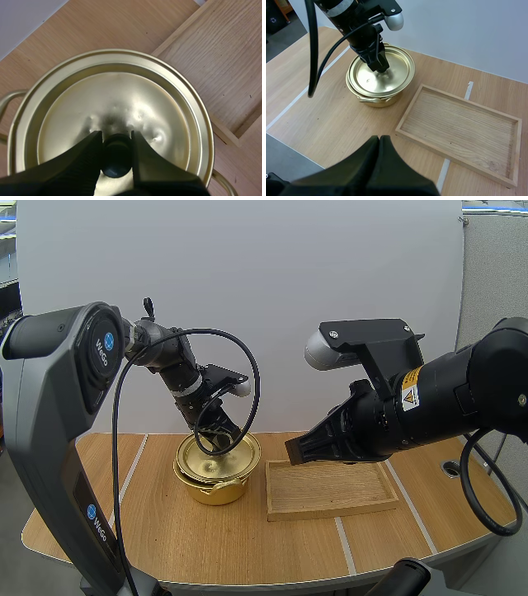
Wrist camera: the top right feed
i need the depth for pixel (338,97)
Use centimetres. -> roughly 46.5 centimetres
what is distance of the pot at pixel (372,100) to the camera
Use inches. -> roughly 14.3 inches
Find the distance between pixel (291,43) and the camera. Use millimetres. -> roughly 1760 millimetres
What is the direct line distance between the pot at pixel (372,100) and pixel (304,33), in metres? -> roughly 1.987 metres
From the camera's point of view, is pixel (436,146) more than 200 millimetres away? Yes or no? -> yes
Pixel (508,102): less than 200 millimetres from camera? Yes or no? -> no
